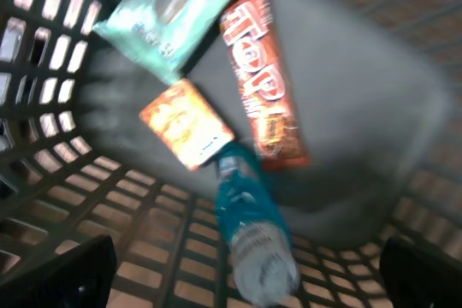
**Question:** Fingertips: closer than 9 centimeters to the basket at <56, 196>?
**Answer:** No

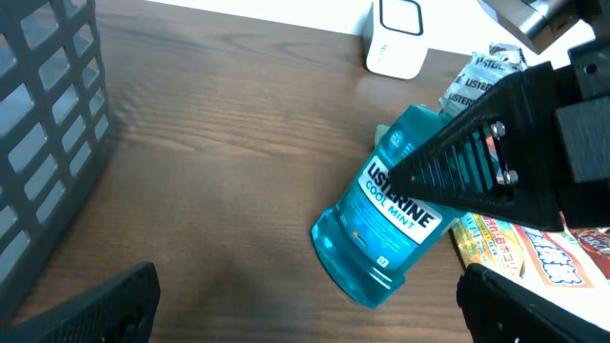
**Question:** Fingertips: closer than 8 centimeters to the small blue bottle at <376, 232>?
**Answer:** No

